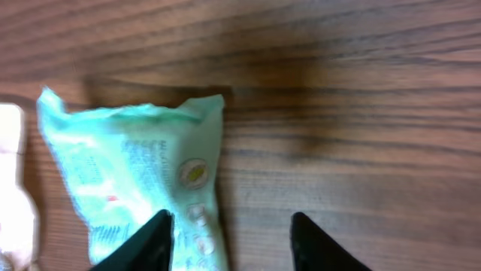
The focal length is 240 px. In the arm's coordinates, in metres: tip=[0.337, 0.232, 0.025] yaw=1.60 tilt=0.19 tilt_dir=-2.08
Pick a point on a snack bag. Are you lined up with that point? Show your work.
Snack bag: pixel (136, 153)
Spot straight below the gripper: (248, 182)
Offset right in the picture ≈ -0.038 m
Offset up in the picture ≈ 0.028 m
Picture right, in the arm's axes = (cos(yaw), sin(yaw)) = (cos(1.60), sin(1.60)) = (-0.029, 1.000)
Picture up, in the arm's axes = (-sin(yaw), cos(yaw)) = (-1.000, -0.029)
Move = offset right · picture right + offset up · picture up = -0.038 · (-0.029, 1.000) + 0.028 · (-1.000, -0.029) = (-0.027, -0.039) m
Goal = tip + move = (0.337, 0.232) + (-0.027, -0.039) = (0.310, 0.193) m
Distance to move = √((-0.027)² + (-0.039)²) = 0.047 m
Lined up (within 0.02 m)? 0.047 ≥ 0.02, so no
